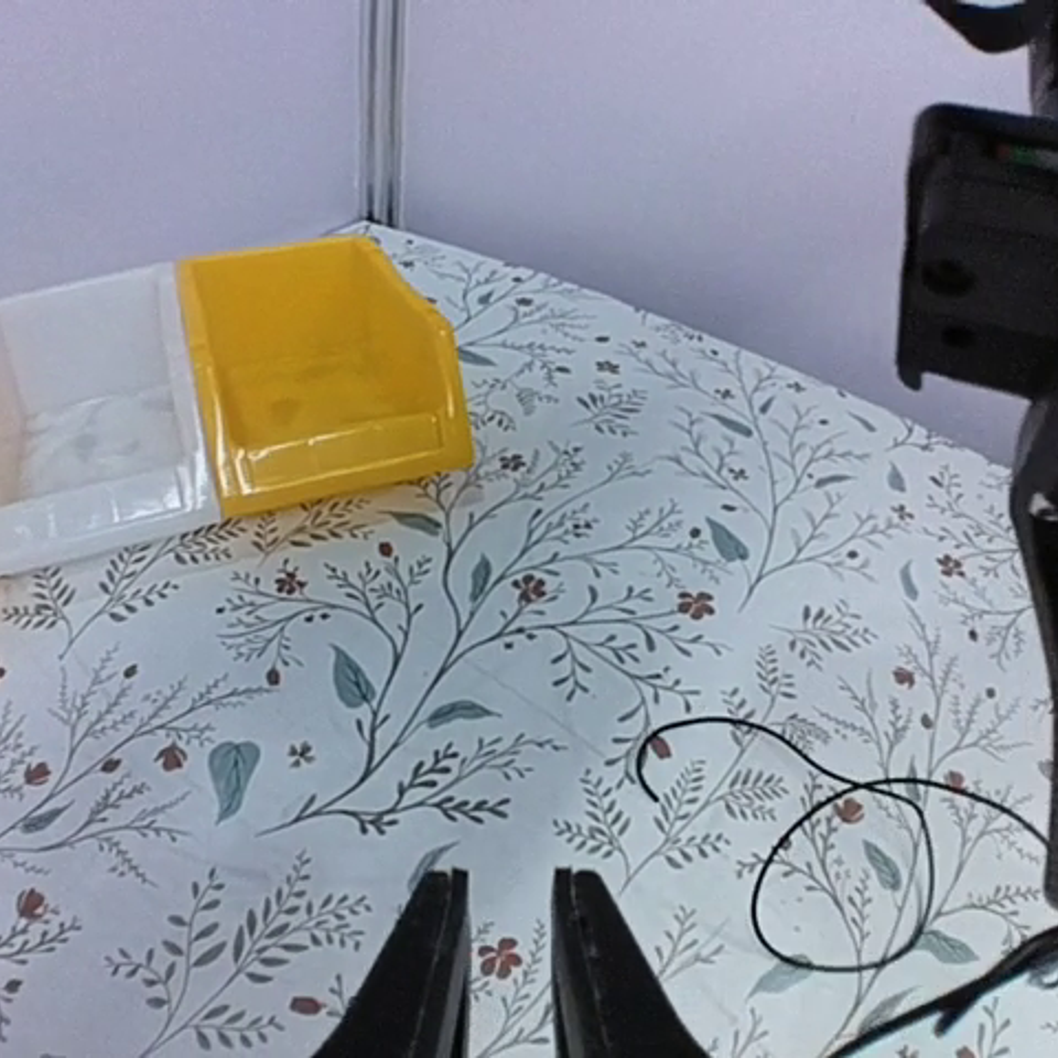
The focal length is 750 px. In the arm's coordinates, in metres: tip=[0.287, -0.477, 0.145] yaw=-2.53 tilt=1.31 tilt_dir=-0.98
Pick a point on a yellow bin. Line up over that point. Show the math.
Yellow bin: at (327, 373)
Going straight down, the gripper lands at: (461, 1052)
Offset right in the picture ≈ -0.101 m
Offset up in the picture ≈ 0.359 m
Picture right, in the arm's axes = (cos(yaw), sin(yaw)) = (cos(-2.53), sin(-2.53)) = (-0.819, -0.574)
Picture up, in the arm's axes = (-sin(yaw), cos(yaw)) = (0.574, -0.819)
Move = offset right × picture right + offset up × picture up = -0.101 × (-0.819, -0.574) + 0.359 × (0.574, -0.819) = (0.289, -0.236) m
Target = tip + move = (0.287, -0.477) + (0.289, -0.236) = (0.576, -0.713) m
Distance to move = √(0.289² + (-0.236)²) = 0.373 m
Already lined up (within 0.02 m)? 0.373 ≥ 0.02, so no
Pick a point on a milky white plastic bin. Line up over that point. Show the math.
Milky white plastic bin: at (71, 428)
Going straight down, the gripper lands at: (461, 1052)
Offset right in the picture ≈ -0.246 m
Offset up in the picture ≈ 0.291 m
Picture right, in the arm's axes = (cos(yaw), sin(yaw)) = (cos(-2.53), sin(-2.53)) = (-0.819, -0.574)
Picture up, in the arm's axes = (-sin(yaw), cos(yaw)) = (0.574, -0.819)
Move = offset right × picture right + offset up × picture up = -0.246 × (-0.819, -0.574) + 0.291 × (0.574, -0.819) = (0.369, -0.097) m
Target = tip + move = (0.287, -0.477) + (0.369, -0.097) = (0.656, -0.574) m
Distance to move = √(0.369² + (-0.097)²) = 0.382 m
Already lined up (within 0.02 m)? 0.382 ≥ 0.02, so no
